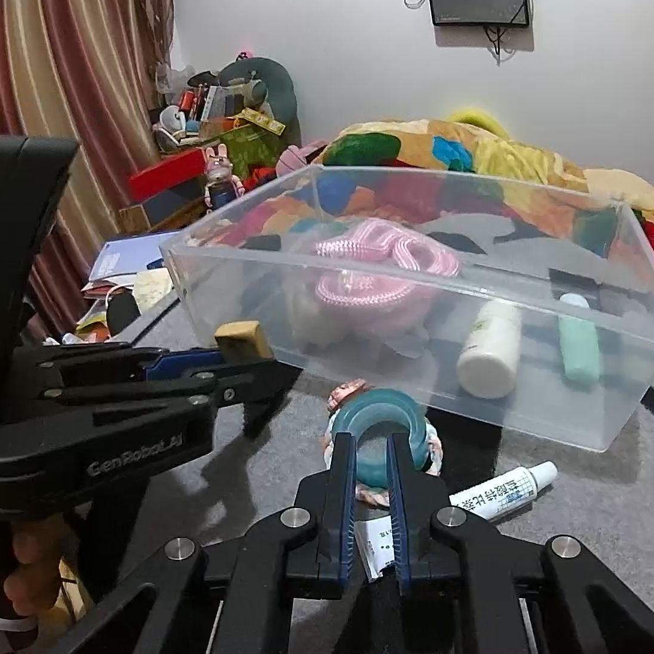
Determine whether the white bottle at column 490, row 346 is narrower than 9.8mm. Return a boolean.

false

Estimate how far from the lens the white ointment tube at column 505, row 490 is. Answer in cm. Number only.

12.3

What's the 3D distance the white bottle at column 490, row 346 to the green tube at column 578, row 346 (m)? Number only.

0.033

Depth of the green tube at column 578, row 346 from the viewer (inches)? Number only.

4.5

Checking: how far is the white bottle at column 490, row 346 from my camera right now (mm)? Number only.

134

